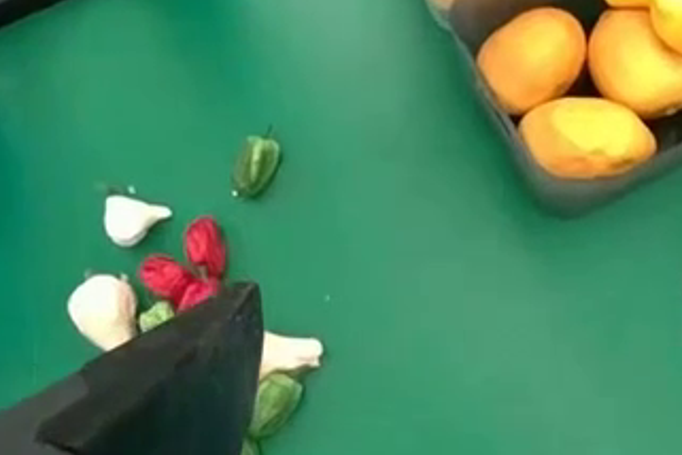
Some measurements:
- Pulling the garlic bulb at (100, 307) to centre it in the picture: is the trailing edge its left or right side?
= left
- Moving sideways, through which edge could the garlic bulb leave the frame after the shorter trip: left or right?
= left
